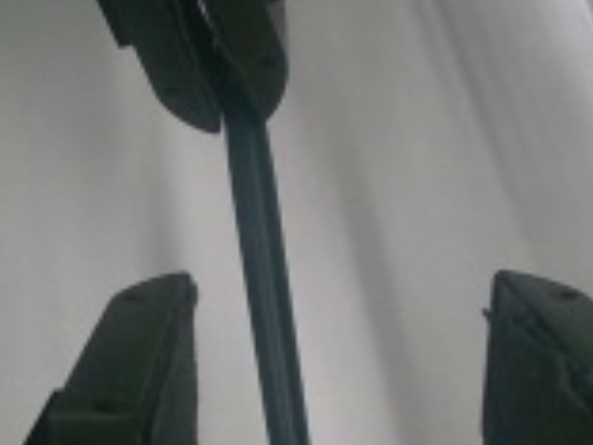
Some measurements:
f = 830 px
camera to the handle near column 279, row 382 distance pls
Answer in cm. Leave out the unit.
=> 14.2
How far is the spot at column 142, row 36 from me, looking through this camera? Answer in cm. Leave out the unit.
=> 14.1
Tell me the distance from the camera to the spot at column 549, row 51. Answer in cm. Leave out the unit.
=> 23.8
